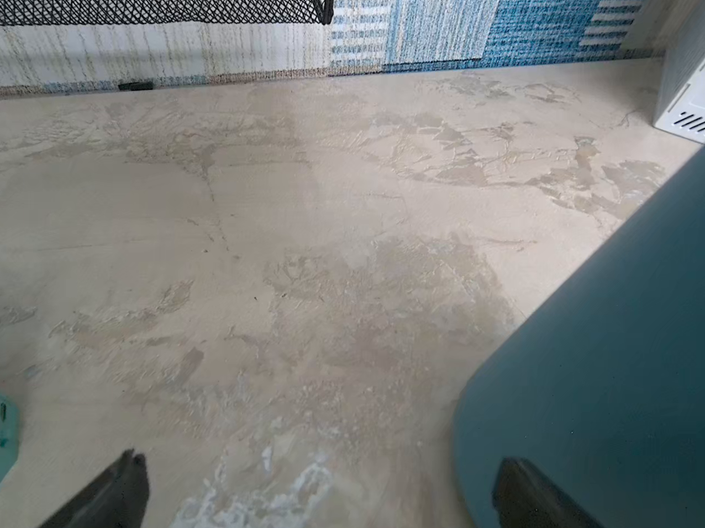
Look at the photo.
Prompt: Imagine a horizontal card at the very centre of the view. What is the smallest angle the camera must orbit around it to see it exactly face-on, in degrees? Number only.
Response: 41

